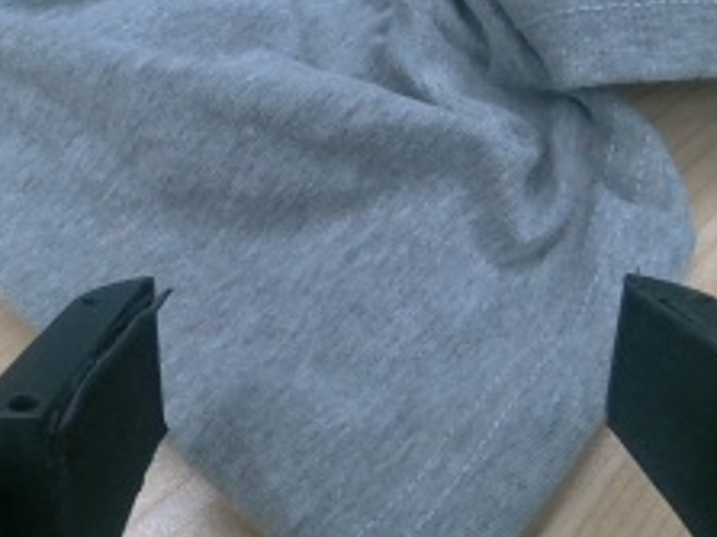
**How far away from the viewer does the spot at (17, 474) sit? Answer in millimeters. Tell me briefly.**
Looking through the camera, the spot at (17, 474) is about 63 millimeters away.

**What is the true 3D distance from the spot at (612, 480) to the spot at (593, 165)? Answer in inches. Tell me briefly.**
Measured point to point, the spot at (612, 480) and the spot at (593, 165) are 2.5 inches apart.

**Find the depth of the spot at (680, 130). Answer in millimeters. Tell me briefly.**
The estimated depth of the spot at (680, 130) from the camera is 166 millimeters.

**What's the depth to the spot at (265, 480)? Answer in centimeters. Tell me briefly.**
From the lens, the spot at (265, 480) is about 11.9 centimeters away.

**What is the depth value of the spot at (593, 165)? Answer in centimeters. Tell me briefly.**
The estimated depth of the spot at (593, 165) from the camera is 15.0 centimeters.

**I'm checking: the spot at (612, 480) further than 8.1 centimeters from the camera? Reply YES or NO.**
YES.

